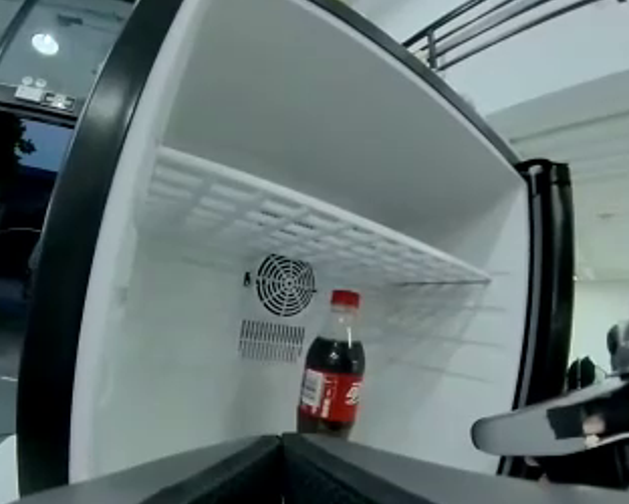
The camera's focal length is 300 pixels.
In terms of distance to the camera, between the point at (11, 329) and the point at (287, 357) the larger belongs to the point at (11, 329).
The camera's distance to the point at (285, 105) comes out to two hundred forty-seven millimetres.
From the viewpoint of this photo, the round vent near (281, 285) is three hundred sixty-four millimetres away.
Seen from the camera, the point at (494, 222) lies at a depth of three hundred forty-seven millimetres.
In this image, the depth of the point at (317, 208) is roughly two hundred six millimetres.
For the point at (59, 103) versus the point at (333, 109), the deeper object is the point at (59, 103).
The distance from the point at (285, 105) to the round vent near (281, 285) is two hundred two millimetres.
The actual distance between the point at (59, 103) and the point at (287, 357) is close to three thousand six hundred forty millimetres.
